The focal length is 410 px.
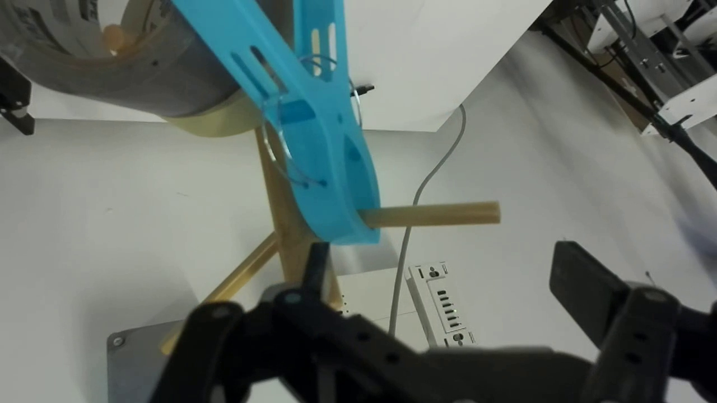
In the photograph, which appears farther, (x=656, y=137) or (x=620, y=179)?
(x=656, y=137)

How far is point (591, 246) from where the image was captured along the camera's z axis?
0.897 meters

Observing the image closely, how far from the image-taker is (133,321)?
46.0cm

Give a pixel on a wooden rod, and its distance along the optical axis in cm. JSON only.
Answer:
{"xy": [437, 214], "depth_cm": 16.2}

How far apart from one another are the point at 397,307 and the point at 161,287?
0.930ft

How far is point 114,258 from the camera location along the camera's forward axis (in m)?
0.482

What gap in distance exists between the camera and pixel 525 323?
0.713 metres

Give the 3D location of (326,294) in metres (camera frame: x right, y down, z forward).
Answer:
(-0.011, 0.030, 0.134)

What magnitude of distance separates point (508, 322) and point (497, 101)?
0.577 m

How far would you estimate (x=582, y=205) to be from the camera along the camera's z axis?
961 mm

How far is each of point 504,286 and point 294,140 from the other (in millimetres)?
664

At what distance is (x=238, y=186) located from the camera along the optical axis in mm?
591

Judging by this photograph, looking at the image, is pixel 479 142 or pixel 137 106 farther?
pixel 479 142

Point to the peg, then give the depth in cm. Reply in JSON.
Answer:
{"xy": [320, 100], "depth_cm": 15.0}

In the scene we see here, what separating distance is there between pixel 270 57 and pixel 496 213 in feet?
0.314

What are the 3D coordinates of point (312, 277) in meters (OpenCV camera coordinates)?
(-0.015, 0.023, 0.128)

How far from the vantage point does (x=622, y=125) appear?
1258mm

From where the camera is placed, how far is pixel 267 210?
23.26 inches

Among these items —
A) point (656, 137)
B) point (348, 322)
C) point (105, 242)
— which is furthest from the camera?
point (656, 137)
